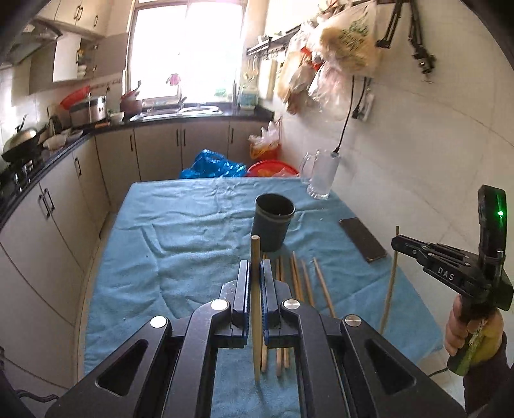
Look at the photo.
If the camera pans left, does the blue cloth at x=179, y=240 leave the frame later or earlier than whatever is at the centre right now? later
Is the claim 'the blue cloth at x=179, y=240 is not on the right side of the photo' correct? yes
